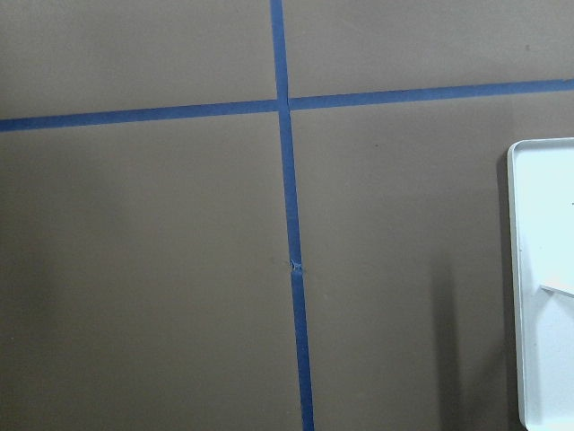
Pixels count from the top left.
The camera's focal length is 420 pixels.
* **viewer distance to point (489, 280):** 34.6 centimeters
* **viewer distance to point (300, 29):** 34.0 centimeters
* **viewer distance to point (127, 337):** 34.1 centimeters
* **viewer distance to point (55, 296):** 33.9 centimeters
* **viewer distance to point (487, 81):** 34.4 centimeters
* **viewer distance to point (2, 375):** 33.9 centimeters
